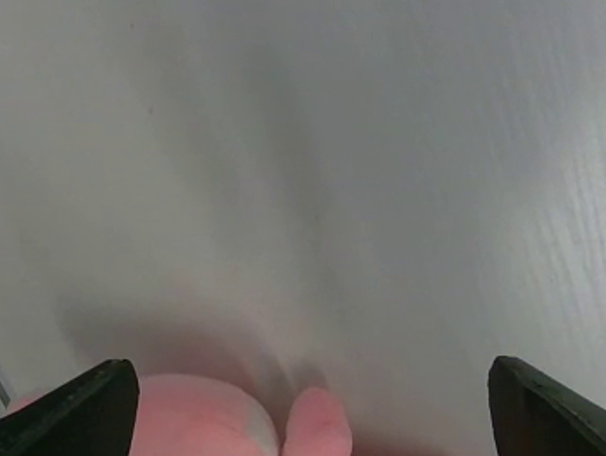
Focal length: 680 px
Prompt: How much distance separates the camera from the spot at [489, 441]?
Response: About 275 mm

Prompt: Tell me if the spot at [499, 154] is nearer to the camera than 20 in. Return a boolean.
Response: True

